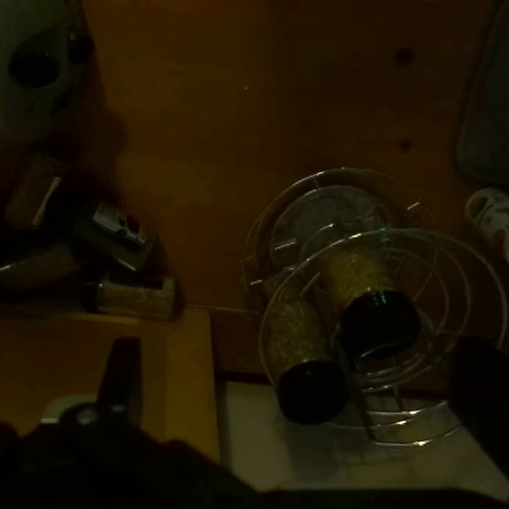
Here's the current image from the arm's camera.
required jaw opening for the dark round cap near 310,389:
1.7 in
